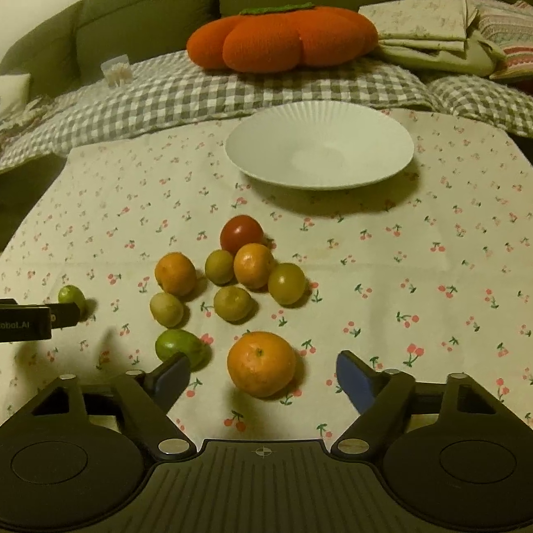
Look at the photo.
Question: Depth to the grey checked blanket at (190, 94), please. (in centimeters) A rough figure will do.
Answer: 44 centimeters

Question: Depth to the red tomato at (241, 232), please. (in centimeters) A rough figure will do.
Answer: 25 centimeters

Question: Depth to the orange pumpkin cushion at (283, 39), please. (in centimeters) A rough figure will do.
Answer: 36 centimeters

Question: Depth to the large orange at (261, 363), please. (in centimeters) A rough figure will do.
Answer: 17 centimeters

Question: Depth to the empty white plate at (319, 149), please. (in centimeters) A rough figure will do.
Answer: 35 centimeters

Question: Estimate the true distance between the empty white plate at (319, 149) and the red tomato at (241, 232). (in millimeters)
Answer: 184 millimeters

